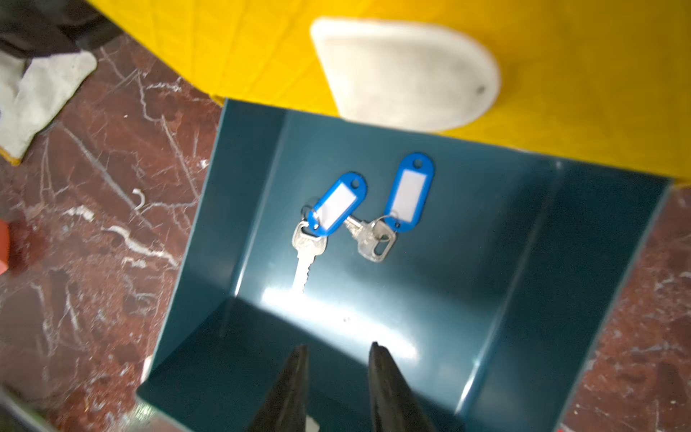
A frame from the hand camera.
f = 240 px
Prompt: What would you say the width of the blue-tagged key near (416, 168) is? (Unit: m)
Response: 0.022m

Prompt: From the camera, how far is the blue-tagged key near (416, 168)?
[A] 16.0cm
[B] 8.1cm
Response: [A]

